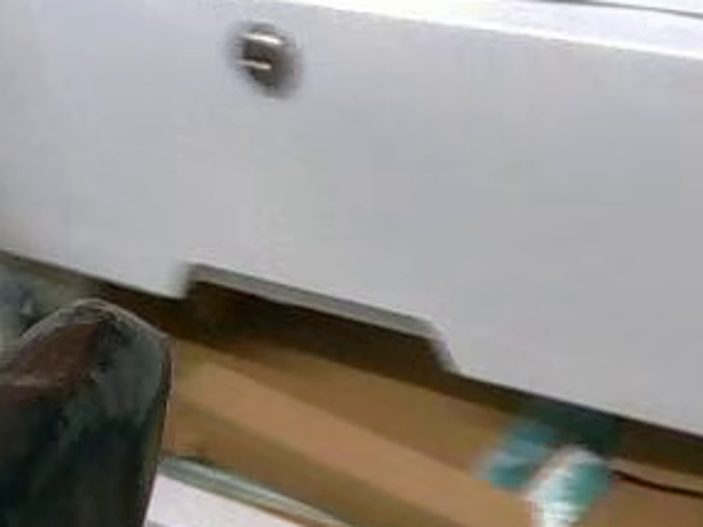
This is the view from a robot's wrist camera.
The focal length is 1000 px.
The camera depth at the brown cardboard box located at (412, 474) is 0.469 meters.
Taking depth into account, pixel (498, 300) and the brown cardboard box located at (412, 474) are 0.172 meters apart.
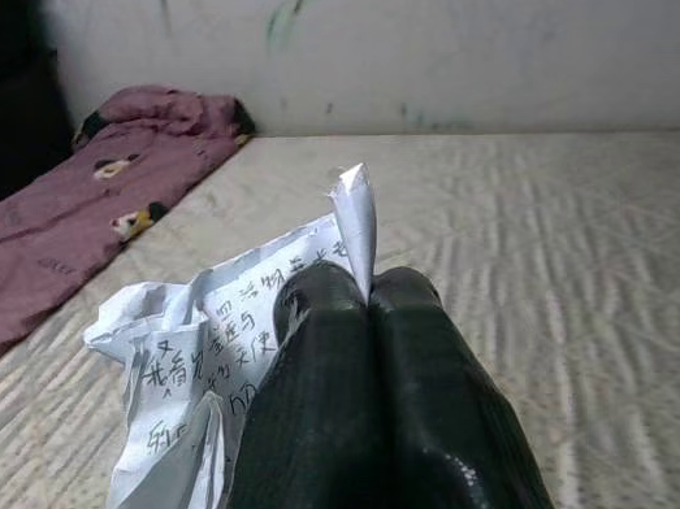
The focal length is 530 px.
The camera depth at pixel (415, 359) is 0.070 meters.
Taking depth into account, the crumpled paper located at (181, 386) and pixel (606, 17) are 1.203 meters apart.
